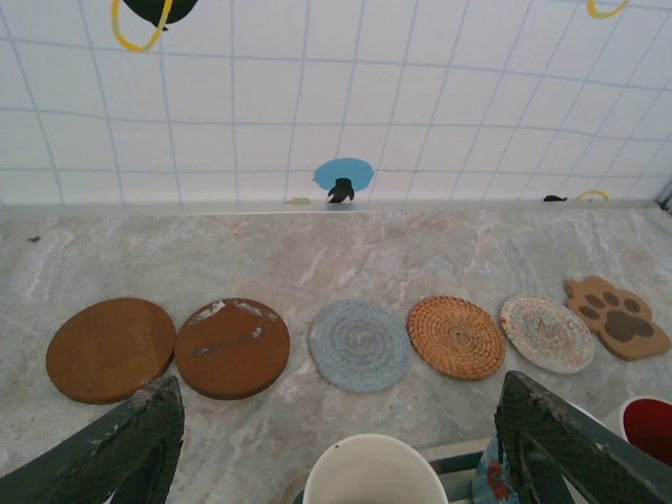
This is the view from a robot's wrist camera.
Operator: Which is nearer to us in this shot, the spot at (410, 172) or the spot at (164, 30)? Answer in a sentence.
Robot: The spot at (164, 30) is in front.
Operator: At what distance from the camera does the counter at (316, 253) appear (cm)? Tell me briefly.
Robot: Close to 52.0 centimeters.
Operator: Find the distance between the spot at (521, 189) and the camera. Report lengths in cm. Tell me briefly.
Robot: Looks like 69.4 centimeters.
Operator: distance camera the spot at (164, 398)
Report lengths in cm. Tell me briefly.
Robot: 8.6 centimeters or so.
Operator: Which has more distance from the camera: the spot at (114, 300) or the spot at (646, 50)? Answer in a sentence.
Robot: I'd go with the spot at (646, 50).
Operator: Distance of the spot at (431, 488) from camera < 10 centimeters?
Robot: No.
Operator: So how far is the spot at (164, 398) from the spot at (114, 300) (cm)? Answer in a sentence.
Robot: They're about 37.7 centimeters apart.
